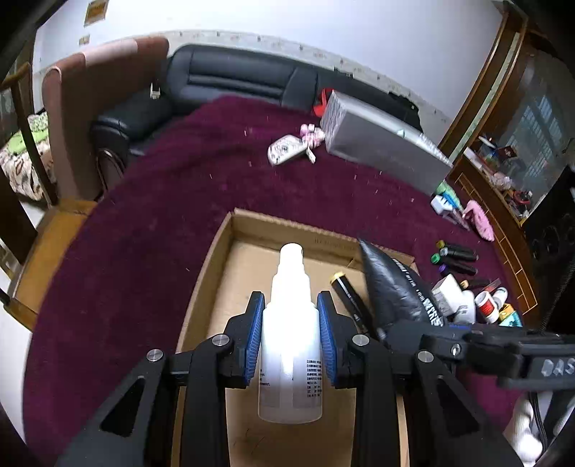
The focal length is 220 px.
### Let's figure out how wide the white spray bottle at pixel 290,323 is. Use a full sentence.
A grasp on the white spray bottle at pixel 290,323 requires a jaw opening of about 0.024 m.

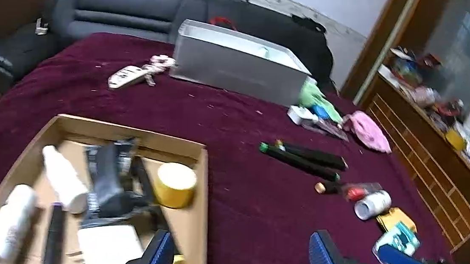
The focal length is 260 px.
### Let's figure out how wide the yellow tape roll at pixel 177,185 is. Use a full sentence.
A grasp on the yellow tape roll at pixel 177,185 requires a jaw opening of about 0.045 m.

